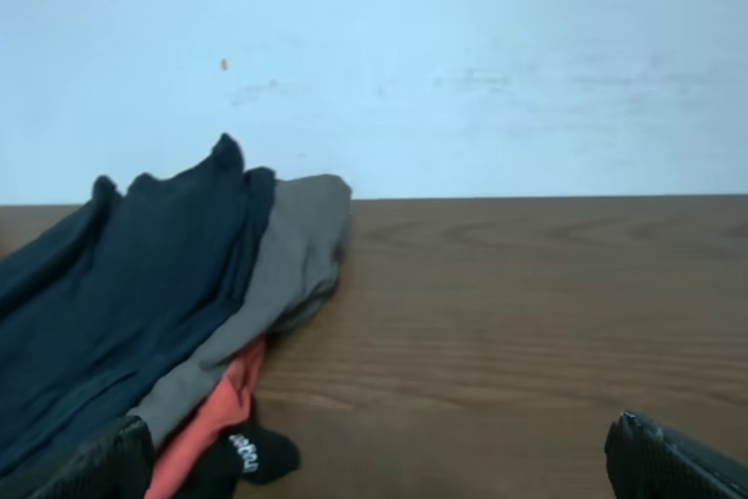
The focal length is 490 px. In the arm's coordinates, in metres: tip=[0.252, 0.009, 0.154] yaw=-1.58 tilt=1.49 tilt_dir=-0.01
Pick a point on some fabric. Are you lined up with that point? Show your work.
Fabric: at (224, 410)
Spot straight below the gripper: below the image
Offset right in the image ≈ -0.089 m
Offset up in the image ≈ 0.131 m
Image right, in the arm's axes = (cos(yaw), sin(yaw)) = (cos(-1.58), sin(-1.58)) = (-0.009, -1.000)
Image up, in the arm's axes = (-sin(yaw), cos(yaw)) = (1.000, -0.009)
Move = offset right * image right + offset up * image up = -0.089 * (-0.009, -1.000) + 0.131 * (1.000, -0.009) = (0.132, 0.088) m
Goal = tip + move = (0.252, 0.009) + (0.132, 0.088) = (0.384, 0.097) m
Length of the move = sqrt(0.132^2 + 0.088^2) = 0.159 m
Lined up (within 0.02 m)? 0.159 >= 0.02, so no
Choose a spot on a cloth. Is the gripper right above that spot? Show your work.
Cloth: at (294, 280)
Spot straight below the gripper: below the image
Offset right in the image ≈ -0.067 m
Offset up in the image ≈ 0.257 m
Image right, in the arm's axes = (cos(yaw), sin(yaw)) = (cos(-1.58), sin(-1.58)) = (-0.009, -1.000)
Image up, in the arm's axes = (-sin(yaw), cos(yaw)) = (1.000, -0.009)
Move = offset right * image right + offset up * image up = -0.067 * (-0.009, -1.000) + 0.257 * (1.000, -0.009) = (0.258, 0.065) m
Goal = tip + move = (0.252, 0.009) + (0.258, 0.065) = (0.510, 0.074) m
Length of the move = sqrt(0.258^2 + 0.065^2) = 0.266 m
Lined up (within 0.02 m)? 0.266 >= 0.02, so no
